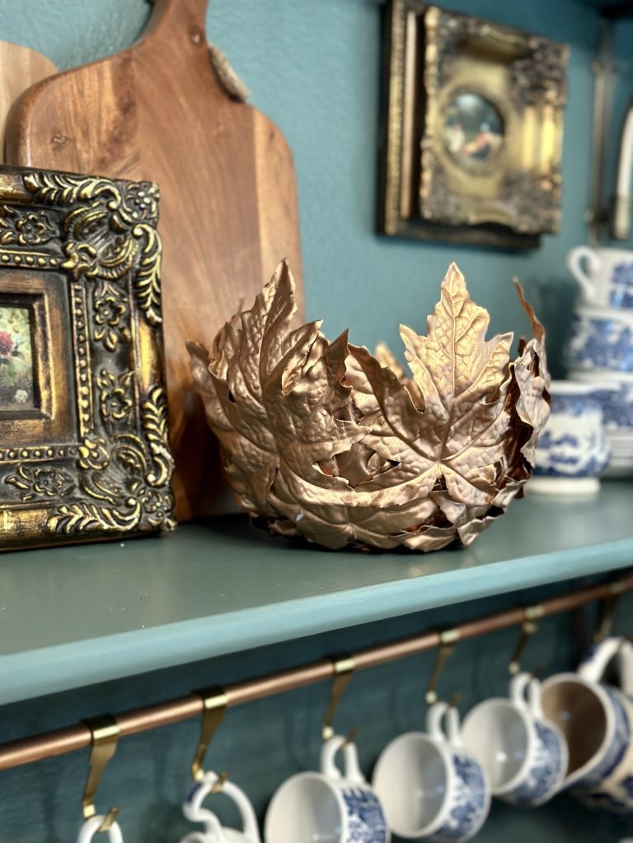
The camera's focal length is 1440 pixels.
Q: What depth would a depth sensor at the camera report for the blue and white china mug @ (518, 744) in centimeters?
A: Depth: 108.2 centimeters.
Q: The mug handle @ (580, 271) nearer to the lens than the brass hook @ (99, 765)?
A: no
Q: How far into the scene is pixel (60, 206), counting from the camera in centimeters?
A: Around 82.9 centimeters.
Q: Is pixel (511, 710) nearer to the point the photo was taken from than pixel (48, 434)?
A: no
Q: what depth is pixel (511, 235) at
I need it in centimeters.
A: Pixel (511, 235) sits about 115.9 centimeters away.
